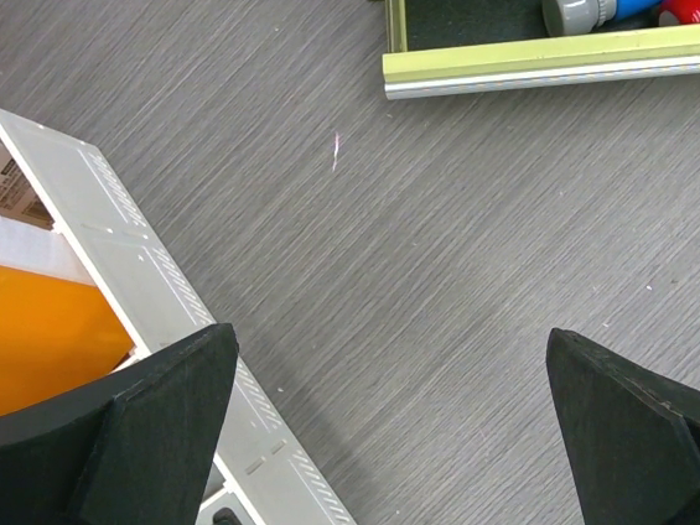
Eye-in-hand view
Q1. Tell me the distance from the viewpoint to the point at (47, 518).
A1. about 7.4 cm

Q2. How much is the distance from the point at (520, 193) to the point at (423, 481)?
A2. about 19.1 cm

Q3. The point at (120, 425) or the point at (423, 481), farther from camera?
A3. the point at (423, 481)

